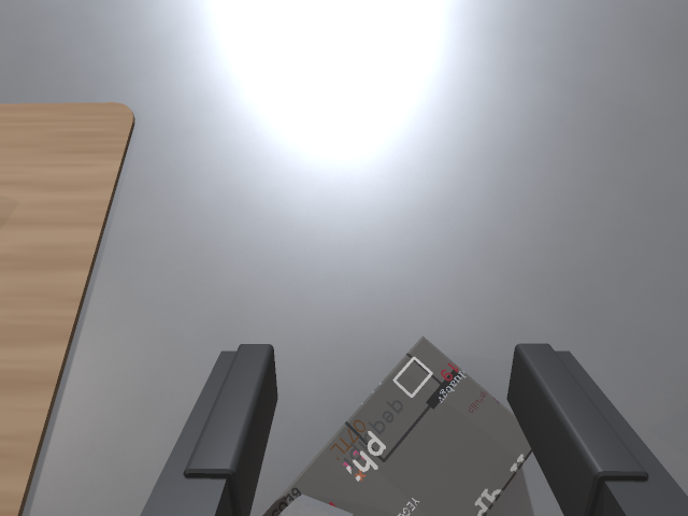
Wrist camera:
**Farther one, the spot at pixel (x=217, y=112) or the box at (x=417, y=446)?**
The spot at pixel (x=217, y=112).

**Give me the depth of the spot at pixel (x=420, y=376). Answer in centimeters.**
Approx. 13.2 cm.

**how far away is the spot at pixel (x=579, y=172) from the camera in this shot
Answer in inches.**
Approx. 7.4 in.

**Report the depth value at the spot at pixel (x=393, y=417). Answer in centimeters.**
Approx. 12.8 cm.

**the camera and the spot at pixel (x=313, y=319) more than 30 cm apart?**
No.

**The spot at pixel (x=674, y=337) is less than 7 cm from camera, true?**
No.

